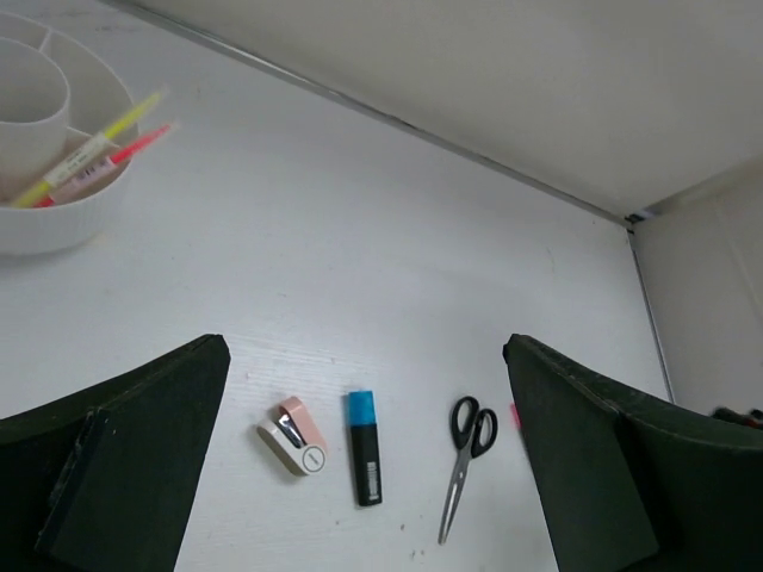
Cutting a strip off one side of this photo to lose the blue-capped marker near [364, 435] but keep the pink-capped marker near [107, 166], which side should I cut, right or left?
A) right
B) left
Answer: A
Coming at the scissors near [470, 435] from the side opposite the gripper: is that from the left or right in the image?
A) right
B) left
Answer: A
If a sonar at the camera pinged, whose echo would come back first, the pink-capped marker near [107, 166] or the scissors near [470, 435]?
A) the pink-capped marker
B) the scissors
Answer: A
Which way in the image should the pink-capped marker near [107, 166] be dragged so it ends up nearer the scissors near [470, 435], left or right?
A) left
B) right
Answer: B
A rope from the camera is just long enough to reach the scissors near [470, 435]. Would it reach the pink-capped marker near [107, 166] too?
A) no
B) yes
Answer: B
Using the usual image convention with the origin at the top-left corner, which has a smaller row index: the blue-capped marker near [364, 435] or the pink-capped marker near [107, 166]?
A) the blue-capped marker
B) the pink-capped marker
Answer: B
